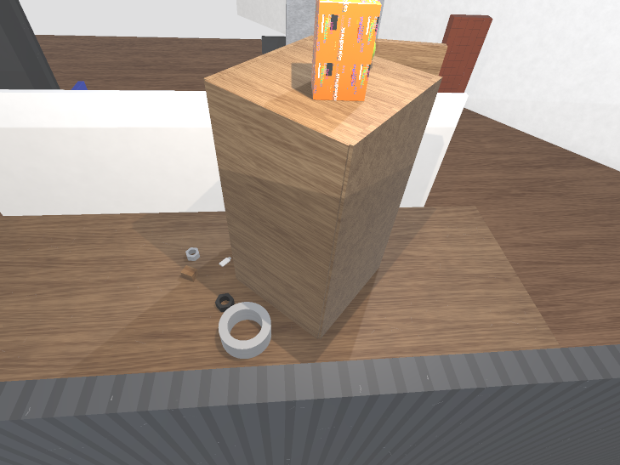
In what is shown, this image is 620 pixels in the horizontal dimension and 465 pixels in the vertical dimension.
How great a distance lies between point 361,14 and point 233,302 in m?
0.651

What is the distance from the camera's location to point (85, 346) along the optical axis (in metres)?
0.759

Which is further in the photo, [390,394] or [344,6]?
[344,6]

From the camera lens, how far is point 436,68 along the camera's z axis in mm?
719

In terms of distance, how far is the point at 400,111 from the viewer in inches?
19.79

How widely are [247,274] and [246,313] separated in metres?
0.094

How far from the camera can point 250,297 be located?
0.869 meters

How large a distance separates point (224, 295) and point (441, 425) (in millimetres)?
662

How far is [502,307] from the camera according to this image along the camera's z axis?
0.896 metres

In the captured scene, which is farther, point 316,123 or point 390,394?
point 316,123

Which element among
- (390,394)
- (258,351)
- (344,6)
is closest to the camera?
(390,394)

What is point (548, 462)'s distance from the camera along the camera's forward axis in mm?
441

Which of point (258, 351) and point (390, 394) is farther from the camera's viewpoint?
point (258, 351)

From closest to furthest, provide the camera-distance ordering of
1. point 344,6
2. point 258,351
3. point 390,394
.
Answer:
point 390,394 → point 344,6 → point 258,351

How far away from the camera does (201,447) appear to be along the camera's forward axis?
0.246m

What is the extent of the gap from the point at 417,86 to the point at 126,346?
77.7 cm

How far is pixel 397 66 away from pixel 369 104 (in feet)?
0.515

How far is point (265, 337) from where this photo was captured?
750 mm

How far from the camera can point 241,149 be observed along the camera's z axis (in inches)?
22.50

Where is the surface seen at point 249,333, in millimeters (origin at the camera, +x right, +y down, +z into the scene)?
(-140, 233, 804)

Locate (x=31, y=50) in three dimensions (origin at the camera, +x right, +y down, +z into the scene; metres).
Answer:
(-1.607, -1.046, 1.990)

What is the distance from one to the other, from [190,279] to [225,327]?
197 millimetres

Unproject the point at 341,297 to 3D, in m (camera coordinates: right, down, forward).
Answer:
(0.068, 0.142, 0.770)
